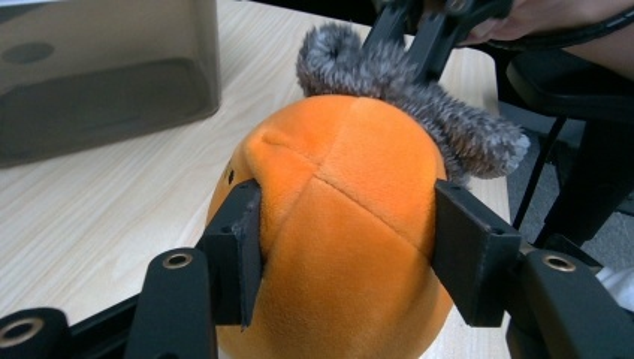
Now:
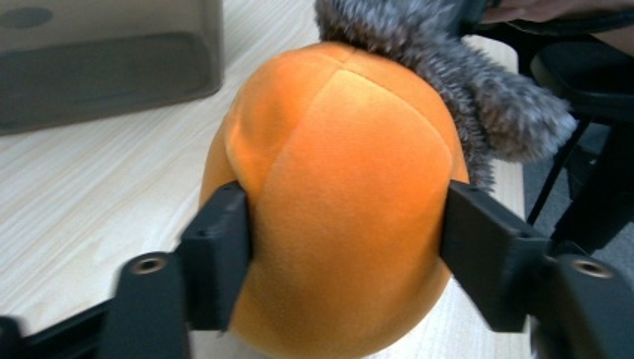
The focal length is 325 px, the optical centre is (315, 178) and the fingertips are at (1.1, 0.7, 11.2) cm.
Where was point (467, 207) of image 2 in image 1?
[448, 205]
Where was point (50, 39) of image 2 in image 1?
[55, 73]
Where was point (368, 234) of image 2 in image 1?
[367, 231]
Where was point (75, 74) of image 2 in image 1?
[82, 104]
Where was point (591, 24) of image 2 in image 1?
[555, 40]
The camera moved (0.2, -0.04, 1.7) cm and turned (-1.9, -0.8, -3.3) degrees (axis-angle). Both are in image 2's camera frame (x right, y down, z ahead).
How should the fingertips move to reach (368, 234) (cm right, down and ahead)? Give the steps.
Same point in image 1: (367, 231)
Lens distortion: small
Corrected for the turn = (367, 231) rotated by (1.9, 0.8, 3.3) degrees = (369, 223)
Parallax in y = 223 - 234 = -11 px
Pixels from centre = 223 - 178 = 45 px
Depth = (focal length × move down - pixels from centre × move ahead) / parallax = (325 × (-0.04) - 45 × 1.7) / (-11) = (-13 - 76.5) / (-11) = -89.5 / (-11) = 8.1 cm
Right of the camera = (x - centre x) × depth / focal length = (368 - 315) × 8.1 / 325 = 1.3 cm
Down from the camera = (y - centre y) × depth / focal length = (234 - 178) × 8.1 / 325 = 1.4 cm
Offset = (right, down, depth) - fingertips = (1.3, 1.4, 8.1) - (1.1, 0.7, 11.2) = (0.2, 0.7, -3.1) cm
Between the fingers? maybe
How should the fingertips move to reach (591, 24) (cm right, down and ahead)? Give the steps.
Same point in image 1: (555, 40)
Lens distortion: small
Corrected for the turn = (555, 40) rotated by (1.9, 0.8, 3.3) degrees = (574, 40)
Parallax in x = 574 - 591 = -17 px
Pixels from centre = 574 - 315 = 259 px
Depth = (focal length × move right - pixels from centre × move ahead) / parallax = (325 × 0.2 - 259 × 1.7) / (-17) = (65 - 440.3) / (-17) = -375.3 / (-17) = 22.1 cm
Right of the camera ≈ 18.9 cm
Down from the camera ≈ -10.6 cm
Offset = (right, down, depth) - fingertips = (18.9, -10.6, 22.1) - (1.1, 0.7, 11.2) = (17.8, -11.3, 10.9) cm
Between the fingers? no
